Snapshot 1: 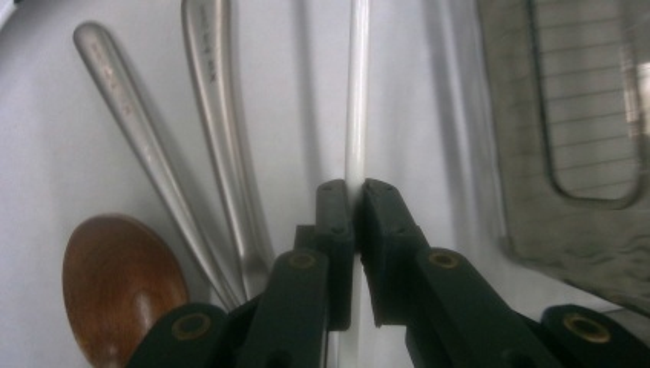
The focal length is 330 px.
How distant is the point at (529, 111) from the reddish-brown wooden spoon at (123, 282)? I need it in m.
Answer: ~0.152 m
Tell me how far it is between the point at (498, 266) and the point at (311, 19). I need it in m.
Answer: ~0.132 m
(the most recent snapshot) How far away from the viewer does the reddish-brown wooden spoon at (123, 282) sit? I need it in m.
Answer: ~0.110 m
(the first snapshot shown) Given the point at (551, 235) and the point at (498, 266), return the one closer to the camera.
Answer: the point at (551, 235)
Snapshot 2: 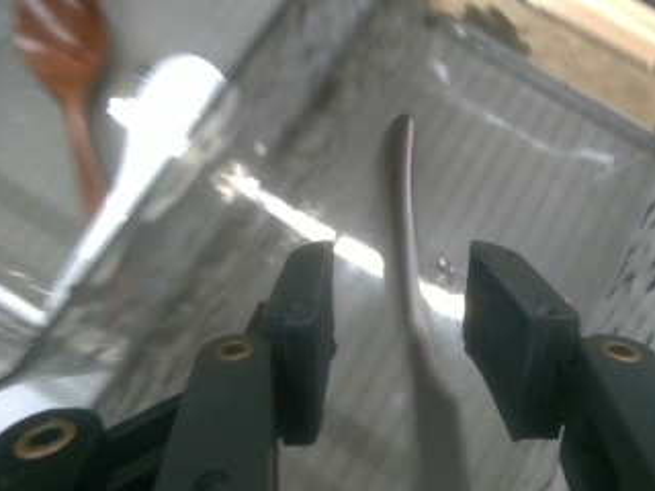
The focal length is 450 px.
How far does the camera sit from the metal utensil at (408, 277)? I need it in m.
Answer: ~0.210 m
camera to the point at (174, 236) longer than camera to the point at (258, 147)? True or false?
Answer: false
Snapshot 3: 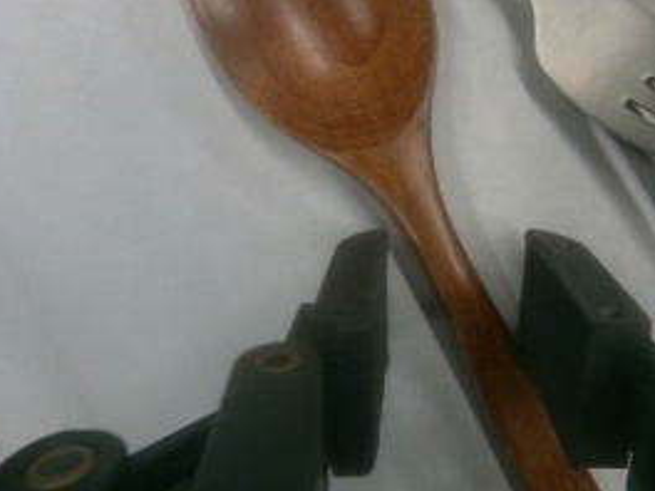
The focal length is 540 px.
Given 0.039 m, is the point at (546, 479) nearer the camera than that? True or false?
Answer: false
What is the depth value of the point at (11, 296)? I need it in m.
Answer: ~0.121 m
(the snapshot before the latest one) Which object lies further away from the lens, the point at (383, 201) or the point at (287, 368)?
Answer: the point at (383, 201)
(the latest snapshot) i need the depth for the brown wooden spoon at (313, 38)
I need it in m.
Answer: ~0.097 m
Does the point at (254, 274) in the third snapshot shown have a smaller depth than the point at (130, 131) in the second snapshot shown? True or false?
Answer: true
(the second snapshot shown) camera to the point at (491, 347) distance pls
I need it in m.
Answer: ~0.085 m
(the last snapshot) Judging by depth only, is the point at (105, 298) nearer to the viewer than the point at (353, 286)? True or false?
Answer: false
